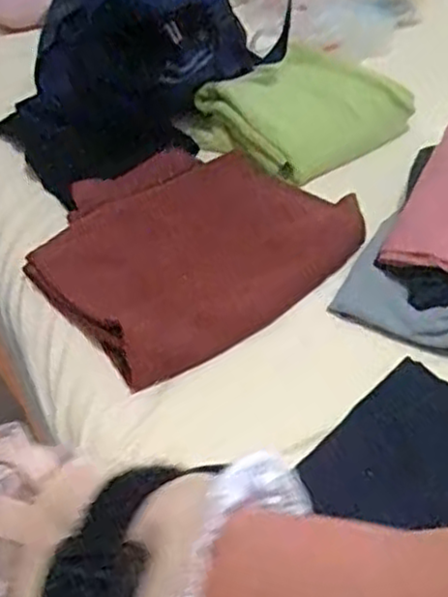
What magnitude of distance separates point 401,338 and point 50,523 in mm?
491

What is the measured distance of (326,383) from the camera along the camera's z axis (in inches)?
26.18

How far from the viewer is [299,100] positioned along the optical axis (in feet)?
2.89

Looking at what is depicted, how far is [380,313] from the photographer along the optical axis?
67.1cm

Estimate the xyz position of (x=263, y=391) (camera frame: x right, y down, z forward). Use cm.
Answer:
(3.5, 8.2, 66.6)

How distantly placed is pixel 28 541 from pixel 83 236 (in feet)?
1.79

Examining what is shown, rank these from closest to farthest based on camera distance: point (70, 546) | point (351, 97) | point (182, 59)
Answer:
1. point (70, 546)
2. point (182, 59)
3. point (351, 97)

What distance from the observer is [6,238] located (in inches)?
32.80

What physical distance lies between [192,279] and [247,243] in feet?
0.24

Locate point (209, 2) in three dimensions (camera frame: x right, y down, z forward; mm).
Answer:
(-16, -321, 776)

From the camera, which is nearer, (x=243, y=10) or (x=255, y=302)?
(x=255, y=302)

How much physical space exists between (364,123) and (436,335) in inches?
13.22

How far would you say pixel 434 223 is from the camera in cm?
67.9

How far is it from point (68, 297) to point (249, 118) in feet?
1.09

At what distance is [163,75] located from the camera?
825mm

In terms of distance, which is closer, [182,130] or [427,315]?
[427,315]

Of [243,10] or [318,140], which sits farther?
[243,10]

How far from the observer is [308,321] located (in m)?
0.69

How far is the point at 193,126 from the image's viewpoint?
872mm

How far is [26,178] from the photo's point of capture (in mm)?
842

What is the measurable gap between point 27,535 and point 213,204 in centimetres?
58.8

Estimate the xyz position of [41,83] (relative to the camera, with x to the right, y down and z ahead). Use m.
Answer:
(-0.231, -0.271, 0.909)

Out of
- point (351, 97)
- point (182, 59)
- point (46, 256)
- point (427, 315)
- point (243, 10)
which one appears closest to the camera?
point (427, 315)
